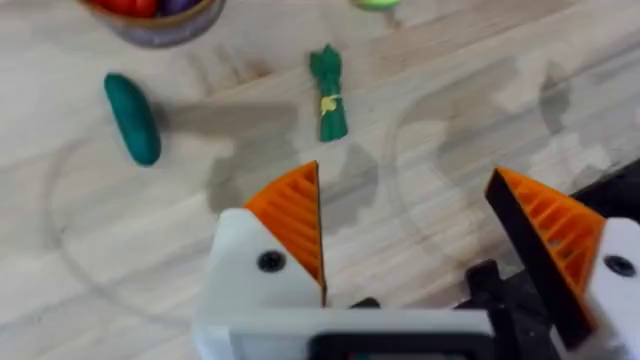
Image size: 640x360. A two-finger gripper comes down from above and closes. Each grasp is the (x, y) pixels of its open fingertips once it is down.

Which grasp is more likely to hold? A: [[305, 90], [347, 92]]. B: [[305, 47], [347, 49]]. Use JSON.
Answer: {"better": "A", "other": "slips"}

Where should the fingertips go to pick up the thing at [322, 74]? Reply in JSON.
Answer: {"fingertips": [[308, 96], [345, 93]]}

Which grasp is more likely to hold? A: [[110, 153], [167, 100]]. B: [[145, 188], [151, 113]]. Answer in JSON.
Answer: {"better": "A", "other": "finger_hits_object"}

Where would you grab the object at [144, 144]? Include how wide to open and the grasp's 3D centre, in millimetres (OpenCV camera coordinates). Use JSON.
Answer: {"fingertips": [[109, 127], [164, 112]], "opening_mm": 53, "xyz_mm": [-178, -63, 360]}

